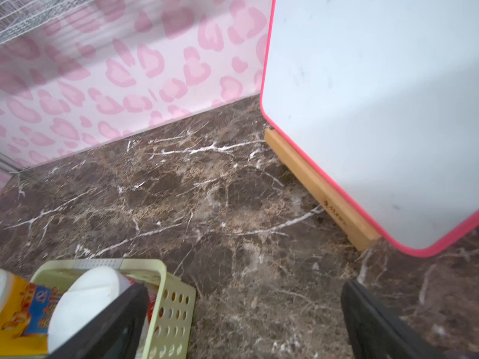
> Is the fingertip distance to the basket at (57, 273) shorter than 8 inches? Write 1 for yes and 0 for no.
0
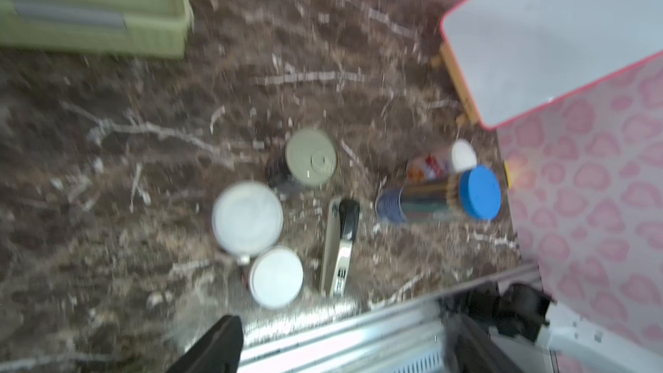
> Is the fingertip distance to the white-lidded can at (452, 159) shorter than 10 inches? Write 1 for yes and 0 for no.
0
